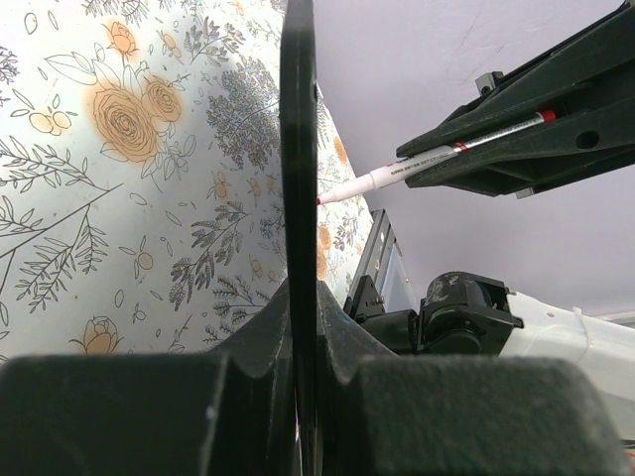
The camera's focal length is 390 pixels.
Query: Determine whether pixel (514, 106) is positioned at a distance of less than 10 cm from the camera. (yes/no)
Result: No.
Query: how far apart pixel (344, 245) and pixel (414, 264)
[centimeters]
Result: 28.5 cm
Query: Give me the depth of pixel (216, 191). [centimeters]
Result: It's roughly 26.8 cm from the lens.
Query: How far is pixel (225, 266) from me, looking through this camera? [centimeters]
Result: Approximately 25.6 cm.
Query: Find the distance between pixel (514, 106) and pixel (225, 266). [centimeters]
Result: I'd say 18.7 cm.
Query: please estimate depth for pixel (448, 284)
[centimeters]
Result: Roughly 37.3 cm from the viewpoint.
